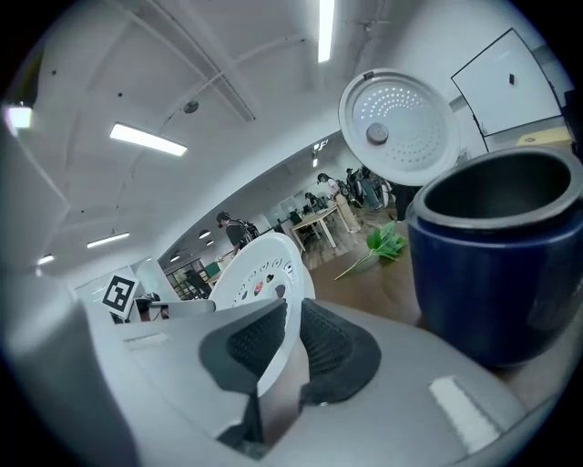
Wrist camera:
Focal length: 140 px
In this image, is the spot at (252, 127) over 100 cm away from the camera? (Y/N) Y
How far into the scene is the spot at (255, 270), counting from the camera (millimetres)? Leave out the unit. 208
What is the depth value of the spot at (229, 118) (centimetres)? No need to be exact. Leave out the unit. 226
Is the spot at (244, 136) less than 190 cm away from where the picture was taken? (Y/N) N
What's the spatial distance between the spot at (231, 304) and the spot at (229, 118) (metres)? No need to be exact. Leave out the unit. 3.51
